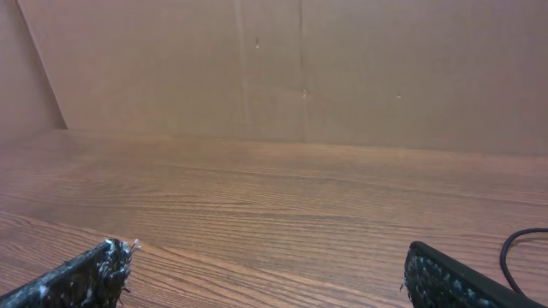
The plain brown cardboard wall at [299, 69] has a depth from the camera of sixty centimetres.
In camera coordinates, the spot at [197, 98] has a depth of seventy-one centimetres.
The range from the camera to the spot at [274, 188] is forty-eight centimetres.
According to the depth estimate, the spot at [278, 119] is sixty-six centimetres from the camera.
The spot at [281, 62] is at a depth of sixty centimetres.
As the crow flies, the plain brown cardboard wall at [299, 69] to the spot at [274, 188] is twenty-seven centimetres.
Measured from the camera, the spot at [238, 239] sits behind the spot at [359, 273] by seven centimetres.
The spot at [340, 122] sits sixty-one centimetres from the camera.
